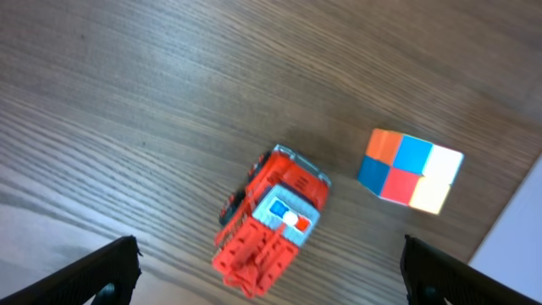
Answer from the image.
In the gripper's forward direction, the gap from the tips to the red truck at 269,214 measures 0.074 m.
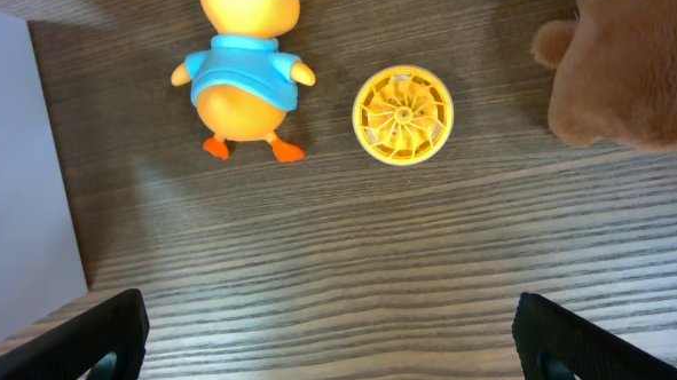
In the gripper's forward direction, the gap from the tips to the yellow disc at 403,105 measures 0.116 m.
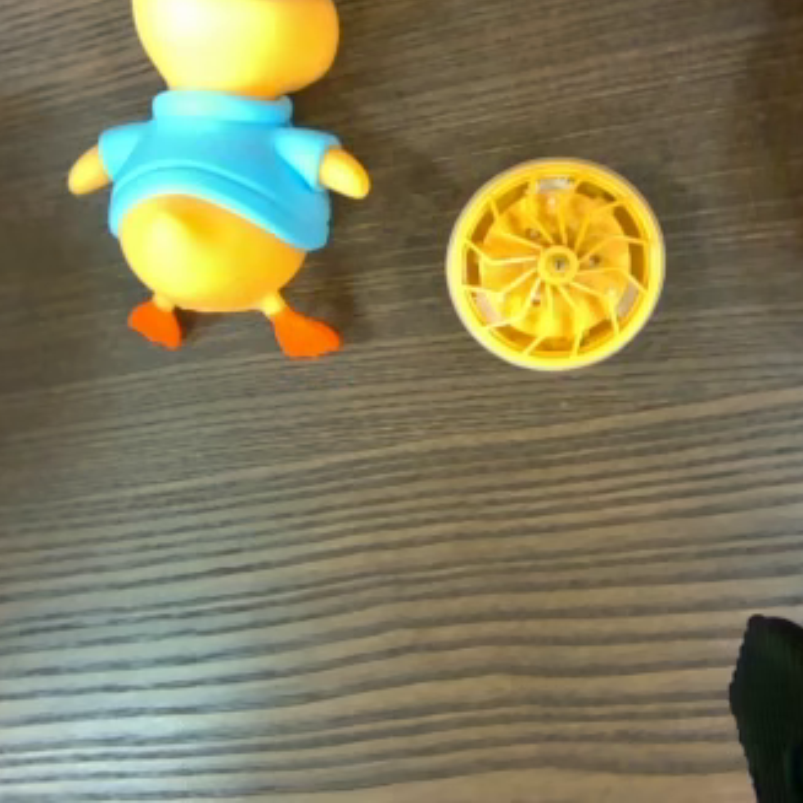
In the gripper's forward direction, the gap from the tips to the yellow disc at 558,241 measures 0.114 m.
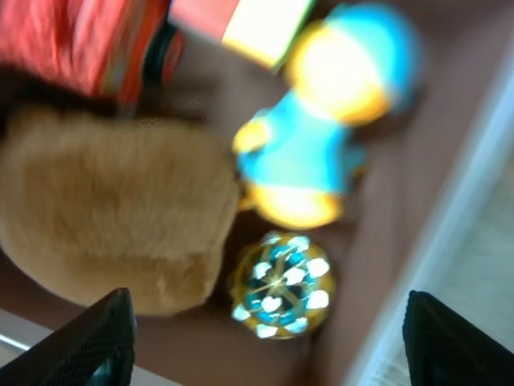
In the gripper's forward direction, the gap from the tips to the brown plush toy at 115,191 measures 0.061 m.
